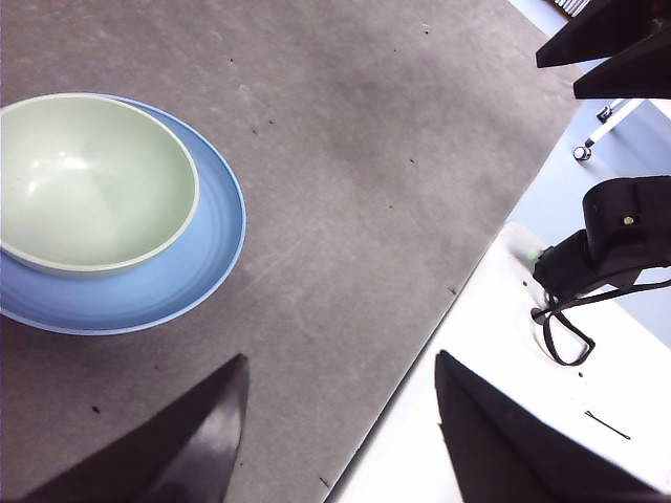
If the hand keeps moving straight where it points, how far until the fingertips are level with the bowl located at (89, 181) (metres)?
Roughly 0.221 metres.
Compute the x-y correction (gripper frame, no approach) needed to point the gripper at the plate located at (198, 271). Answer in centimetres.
Shift 9.9 centimetres left and 5.5 centimetres down.
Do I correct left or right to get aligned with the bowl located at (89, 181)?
The bowl located at (89, 181)? left.
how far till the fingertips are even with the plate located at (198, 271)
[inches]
Roughly 7.6 inches.
